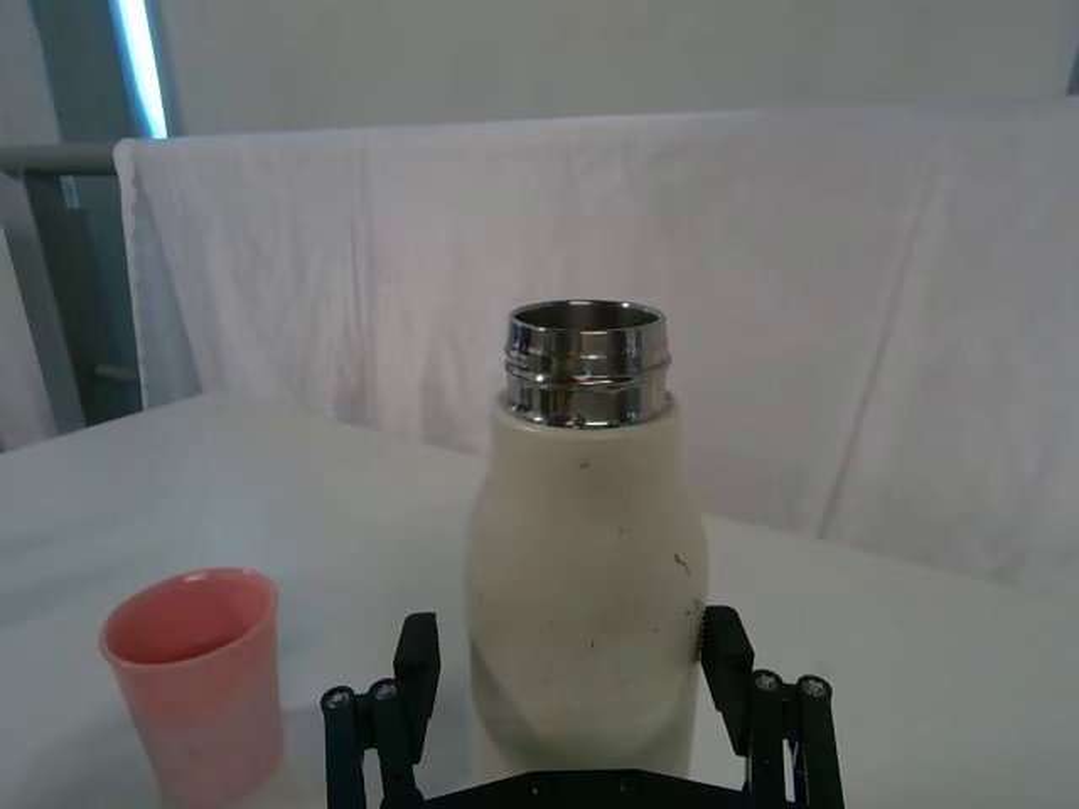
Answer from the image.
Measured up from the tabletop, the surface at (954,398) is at one hundred seven millimetres.
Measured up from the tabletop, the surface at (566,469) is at one hundred ninety-three millimetres.
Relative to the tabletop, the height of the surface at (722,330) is one hundred thirty-seven millimetres.
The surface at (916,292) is one hundred seventy-nine millimetres above the tabletop.
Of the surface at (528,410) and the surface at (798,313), the surface at (798,313) is lower.
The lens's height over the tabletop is two hundred fifty-four millimetres.
